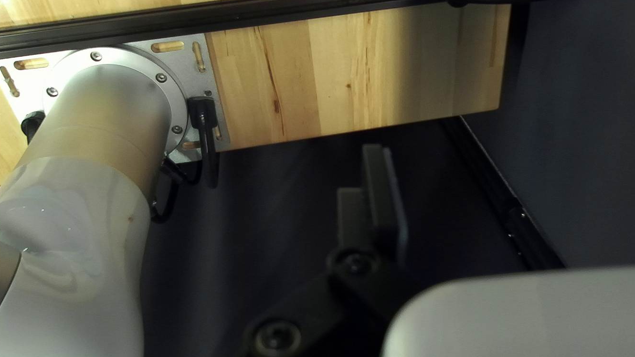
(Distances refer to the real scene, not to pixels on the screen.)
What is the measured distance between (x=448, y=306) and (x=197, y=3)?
416 mm

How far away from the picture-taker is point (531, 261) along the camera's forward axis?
2.013 ft

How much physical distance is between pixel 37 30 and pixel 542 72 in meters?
0.494

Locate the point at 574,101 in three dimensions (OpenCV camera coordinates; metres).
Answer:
(0.258, -0.077, 0.503)

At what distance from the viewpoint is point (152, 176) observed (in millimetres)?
373

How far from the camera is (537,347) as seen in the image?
67 mm

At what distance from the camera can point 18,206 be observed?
0.313m

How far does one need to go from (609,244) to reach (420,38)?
0.892ft

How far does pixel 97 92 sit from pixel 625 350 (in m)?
0.397

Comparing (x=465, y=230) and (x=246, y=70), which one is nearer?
(x=246, y=70)

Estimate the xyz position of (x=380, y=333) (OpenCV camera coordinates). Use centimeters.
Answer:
(1.2, 2.9, 9.6)

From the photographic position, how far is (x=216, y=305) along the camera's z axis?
621mm

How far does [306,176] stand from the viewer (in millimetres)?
762

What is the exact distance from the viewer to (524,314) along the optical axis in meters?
0.072

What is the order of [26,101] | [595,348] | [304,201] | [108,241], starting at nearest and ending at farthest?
[595,348], [108,241], [26,101], [304,201]

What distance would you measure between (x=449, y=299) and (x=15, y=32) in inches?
18.36

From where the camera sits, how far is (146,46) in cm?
44.6

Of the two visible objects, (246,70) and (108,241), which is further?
(246,70)

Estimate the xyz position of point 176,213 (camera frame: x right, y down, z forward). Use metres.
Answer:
(-0.202, 0.050, 0.730)

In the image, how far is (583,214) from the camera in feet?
1.720

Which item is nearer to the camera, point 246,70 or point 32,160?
point 32,160

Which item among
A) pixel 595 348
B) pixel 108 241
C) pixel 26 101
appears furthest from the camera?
pixel 26 101

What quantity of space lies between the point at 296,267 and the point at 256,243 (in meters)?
0.069
